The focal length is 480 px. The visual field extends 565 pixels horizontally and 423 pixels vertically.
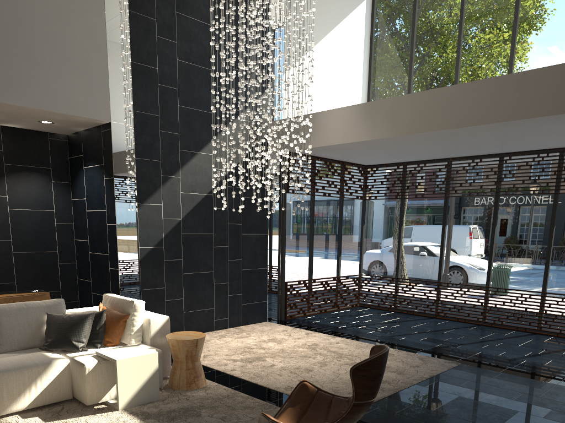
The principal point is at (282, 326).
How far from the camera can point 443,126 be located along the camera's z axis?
230 inches

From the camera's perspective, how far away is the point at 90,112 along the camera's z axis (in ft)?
18.1

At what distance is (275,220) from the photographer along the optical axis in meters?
7.88

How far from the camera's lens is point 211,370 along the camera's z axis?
211 inches

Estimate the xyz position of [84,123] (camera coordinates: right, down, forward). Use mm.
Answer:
(-2432, -2480, 5833)

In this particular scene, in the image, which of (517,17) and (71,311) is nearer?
(71,311)

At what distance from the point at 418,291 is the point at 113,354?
6291 millimetres

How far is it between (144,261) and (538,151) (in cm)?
605

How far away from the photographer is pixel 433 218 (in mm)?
8542

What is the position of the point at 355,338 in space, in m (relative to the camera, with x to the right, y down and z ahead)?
(1.07, 0.19, 7.03)

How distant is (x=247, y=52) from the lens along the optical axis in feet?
22.9

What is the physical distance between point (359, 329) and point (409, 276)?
2.04 m

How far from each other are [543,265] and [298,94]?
4533 millimetres

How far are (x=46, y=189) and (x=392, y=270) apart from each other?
20.0 ft

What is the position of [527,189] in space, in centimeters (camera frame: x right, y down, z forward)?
(382, -212, 740)

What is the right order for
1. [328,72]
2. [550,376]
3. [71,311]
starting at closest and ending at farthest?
[71,311]
[550,376]
[328,72]

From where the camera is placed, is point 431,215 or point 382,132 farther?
point 431,215

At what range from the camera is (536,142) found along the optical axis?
6563 millimetres

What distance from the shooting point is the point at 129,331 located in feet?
15.4

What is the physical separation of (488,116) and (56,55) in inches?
192

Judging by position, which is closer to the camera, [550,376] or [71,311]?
[71,311]

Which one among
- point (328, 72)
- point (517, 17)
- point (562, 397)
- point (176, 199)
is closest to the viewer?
point (562, 397)

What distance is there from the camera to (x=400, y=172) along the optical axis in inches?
347
